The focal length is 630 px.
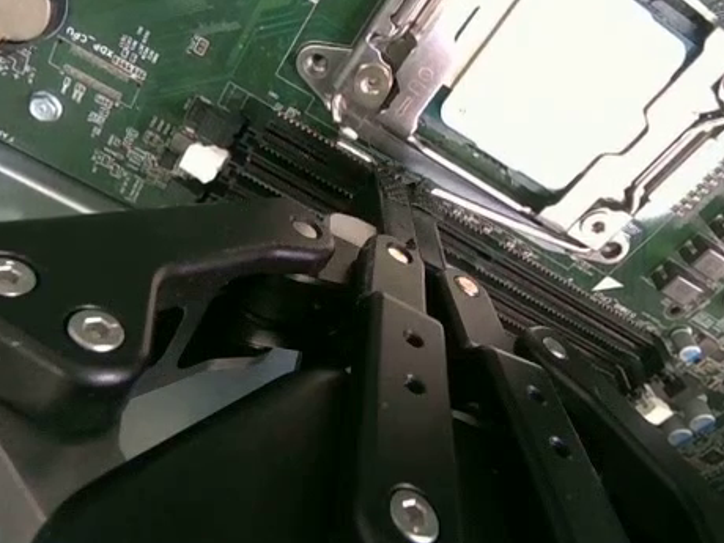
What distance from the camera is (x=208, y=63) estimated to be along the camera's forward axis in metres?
0.145

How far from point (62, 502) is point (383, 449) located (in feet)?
0.109

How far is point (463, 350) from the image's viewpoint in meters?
0.106

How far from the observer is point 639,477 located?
0.098 metres

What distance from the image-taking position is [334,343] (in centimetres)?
10.5

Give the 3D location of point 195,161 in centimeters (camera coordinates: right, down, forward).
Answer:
(-3.8, -2.5, 14.1)

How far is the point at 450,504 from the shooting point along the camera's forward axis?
67 mm

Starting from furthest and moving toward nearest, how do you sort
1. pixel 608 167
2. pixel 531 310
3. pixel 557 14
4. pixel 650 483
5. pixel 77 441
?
pixel 531 310, pixel 608 167, pixel 557 14, pixel 650 483, pixel 77 441

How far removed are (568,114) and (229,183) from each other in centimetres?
8.4

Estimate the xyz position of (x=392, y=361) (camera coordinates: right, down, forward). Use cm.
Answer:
(0.4, 1.2, 8.5)

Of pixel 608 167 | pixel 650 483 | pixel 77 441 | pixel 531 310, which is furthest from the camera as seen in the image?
pixel 531 310

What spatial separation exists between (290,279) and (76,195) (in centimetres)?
8.9

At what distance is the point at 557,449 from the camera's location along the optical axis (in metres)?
0.087

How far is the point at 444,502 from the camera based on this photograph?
0.067 meters

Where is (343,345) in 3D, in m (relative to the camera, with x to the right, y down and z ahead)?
(-0.003, 0.012, 0.099)

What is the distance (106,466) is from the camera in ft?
0.221

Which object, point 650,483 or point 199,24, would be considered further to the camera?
point 199,24

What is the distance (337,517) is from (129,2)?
123mm

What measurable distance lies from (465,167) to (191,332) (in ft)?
0.297

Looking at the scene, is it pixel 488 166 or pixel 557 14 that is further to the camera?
pixel 488 166

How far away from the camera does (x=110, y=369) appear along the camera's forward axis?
6.6 cm

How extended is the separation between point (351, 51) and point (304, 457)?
0.321ft
